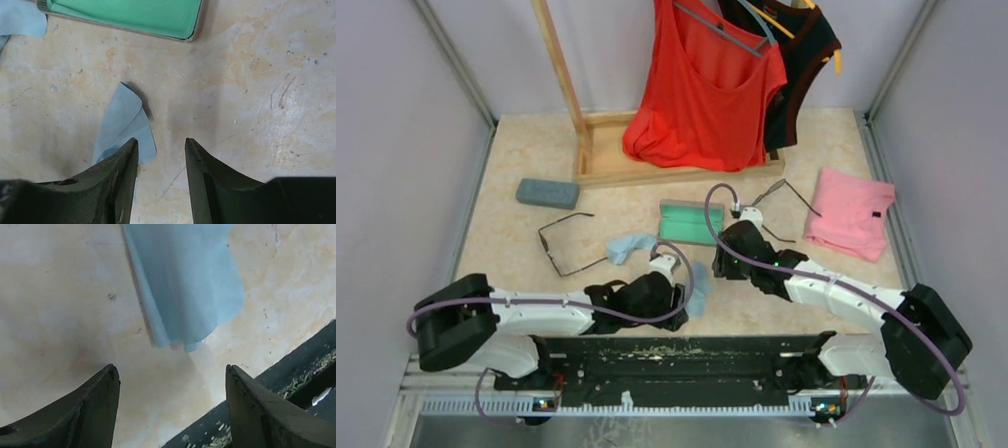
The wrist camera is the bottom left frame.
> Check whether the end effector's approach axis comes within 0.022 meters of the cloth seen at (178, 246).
No.
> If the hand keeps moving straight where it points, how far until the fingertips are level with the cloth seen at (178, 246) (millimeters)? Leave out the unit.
40
